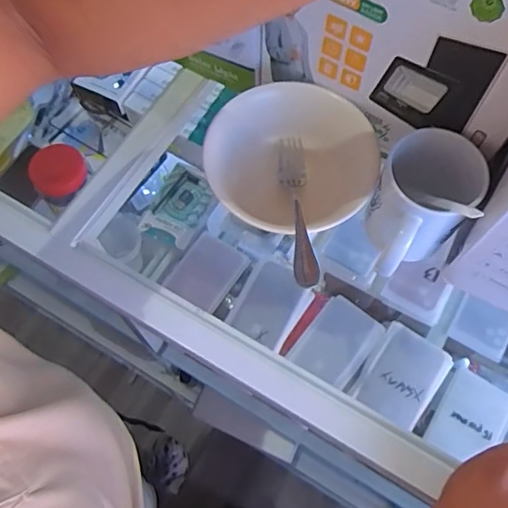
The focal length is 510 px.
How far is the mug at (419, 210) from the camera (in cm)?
44.8
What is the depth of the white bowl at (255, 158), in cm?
48.7
